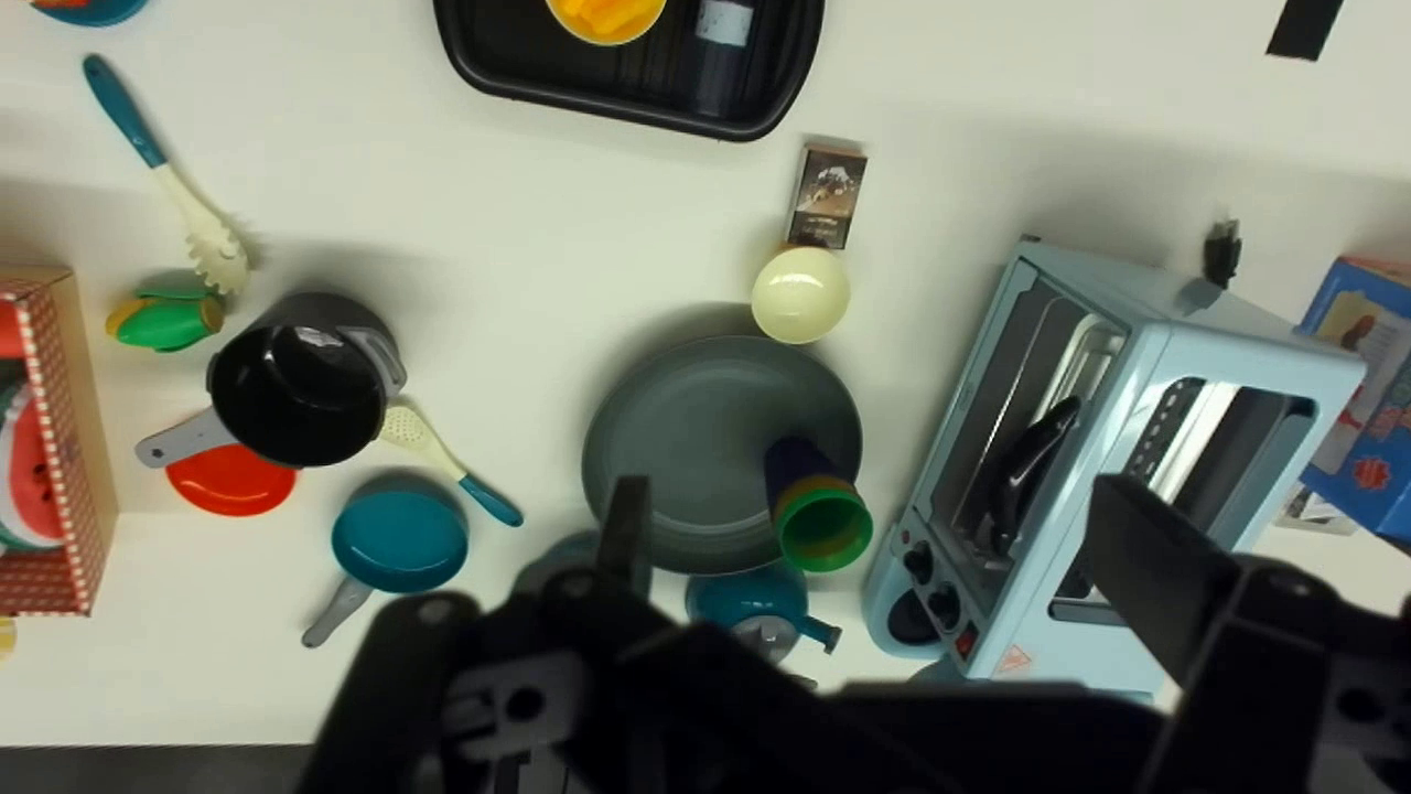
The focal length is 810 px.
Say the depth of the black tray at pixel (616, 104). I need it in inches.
Roughly 22.2 in.
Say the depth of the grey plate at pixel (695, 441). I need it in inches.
Roughly 28.8 in.
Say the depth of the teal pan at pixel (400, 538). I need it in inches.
Roughly 28.5 in.
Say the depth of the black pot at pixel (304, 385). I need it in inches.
Roughly 25.3 in.
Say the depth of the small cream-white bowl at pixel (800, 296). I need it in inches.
Roughly 25.9 in.
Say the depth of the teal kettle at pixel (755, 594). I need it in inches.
Roughly 30.0 in.
